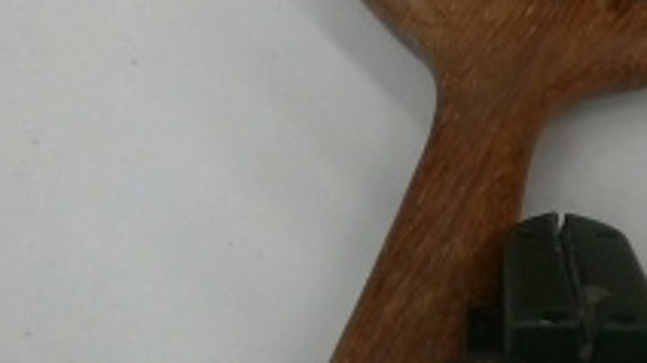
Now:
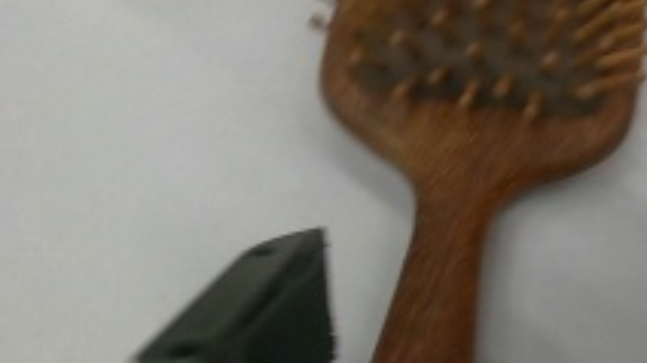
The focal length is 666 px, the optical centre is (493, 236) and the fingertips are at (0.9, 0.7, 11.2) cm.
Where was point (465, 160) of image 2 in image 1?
[516, 39]
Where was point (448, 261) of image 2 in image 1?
[480, 178]
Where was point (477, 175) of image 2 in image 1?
[532, 63]
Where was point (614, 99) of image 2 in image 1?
out of view
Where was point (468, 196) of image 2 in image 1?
[516, 91]
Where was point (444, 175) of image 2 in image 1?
[484, 56]
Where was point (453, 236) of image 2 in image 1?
[490, 144]
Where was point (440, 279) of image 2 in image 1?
[467, 202]
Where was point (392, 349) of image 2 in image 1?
[388, 295]
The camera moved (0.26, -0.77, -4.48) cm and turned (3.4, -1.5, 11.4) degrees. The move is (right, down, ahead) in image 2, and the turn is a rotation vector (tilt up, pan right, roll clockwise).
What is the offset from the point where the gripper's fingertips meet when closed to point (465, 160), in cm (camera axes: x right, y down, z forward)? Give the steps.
Same point in image 1: (516, 39)
Lens distortion: small
With the camera's turn undone = (516, 39) rotated by (-3.4, 1.5, -11.4) degrees = (498, 79)
Parallax in y = 79 - 160 = -81 px
Pixels from centre = 79 - 236 = -157 px
Depth = (focal length * move down - pixels from centre * move ahead) / parallax = (666 * (-0.77) - (-157) * (-4.48)) / (-81) = (-512.82 - 703.36) / (-81) = -1216.18 / (-81) = 15.0 cm
Right of the camera = (x - centre x) * depth / focal length = (465 - 493) * 15.0 / 666 = -0.6 cm
Down from the camera = (y - centre y) * depth / focal length = (160 - 236) * 15.0 / 666 = -1.7 cm
From the fingertips = (right, down, depth) - fingertips = (-0.6, -1.7, 15.0) - (0.9, 0.7, 11.2) = (-1.5, -2.4, 3.8) cm
Would the fingertips close on that exact spot? no
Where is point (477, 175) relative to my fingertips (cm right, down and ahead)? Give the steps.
Same point in image 1: (532, 63)
Lens distortion: small
With the camera's turn undone = (532, 63) rotated by (-3.4, 1.5, -11.4) degrees = (518, 98)
Parallax in y = 98 - 175 = -77 px
Pixels from centre = 98 - 236 = -138 px
Depth = (focal length * move down - pixels from centre * move ahead) / parallax = (666 * (-0.77) - (-138) * (-4.48)) / (-77) = (-512.82 - 618.24) / (-77) = -1131.06 / (-77) = 14.7 cm
Right of the camera = (x - centre x) * depth / focal length = (477 - 493) * 14.7 / 666 = -0.4 cm
Down from the camera = (y - centre y) * depth / focal length = (175 - 236) * 14.7 / 666 = -1.3 cm
From the fingertips = (right, down, depth) - fingertips = (-0.4, -1.3, 14.7) - (0.9, 0.7, 11.2) = (-1.3, -2.0, 3.5) cm
Would the fingertips close on that exact spot? no
